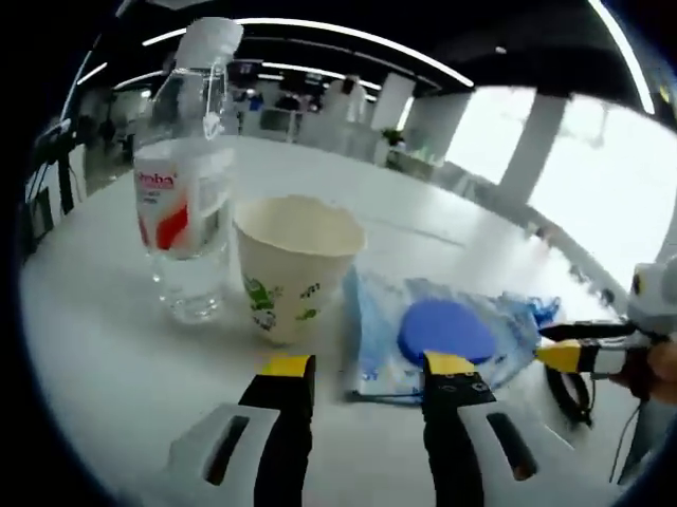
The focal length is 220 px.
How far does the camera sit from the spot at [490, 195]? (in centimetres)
255.2 centimetres
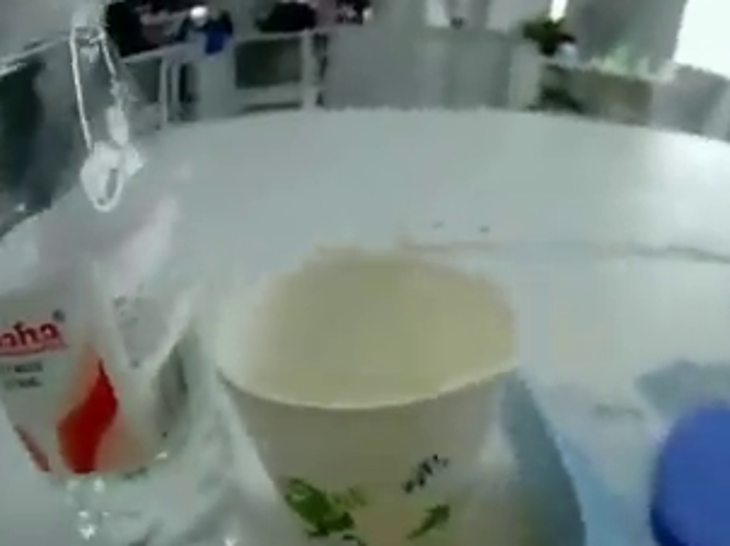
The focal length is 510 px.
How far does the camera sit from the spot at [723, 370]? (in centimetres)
17.7 centimetres
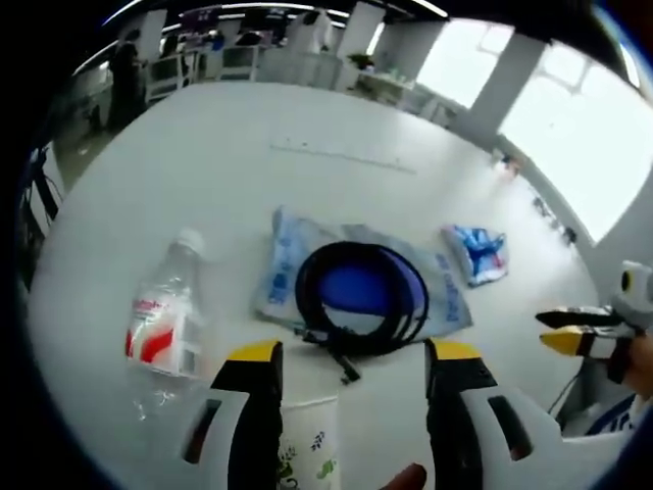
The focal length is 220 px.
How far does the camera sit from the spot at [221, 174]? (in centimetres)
25.3 centimetres
